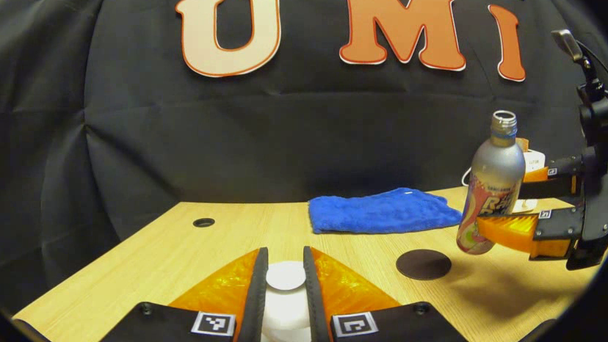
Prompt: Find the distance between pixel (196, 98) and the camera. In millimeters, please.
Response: roughly 556 mm

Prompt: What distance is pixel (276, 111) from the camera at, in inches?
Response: roughly 22.4 in

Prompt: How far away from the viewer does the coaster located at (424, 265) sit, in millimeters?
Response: roughly 311 mm

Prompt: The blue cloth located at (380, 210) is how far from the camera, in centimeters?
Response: roughly 50.4 cm

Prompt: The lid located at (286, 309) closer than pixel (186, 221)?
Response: yes

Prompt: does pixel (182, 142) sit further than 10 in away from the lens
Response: yes

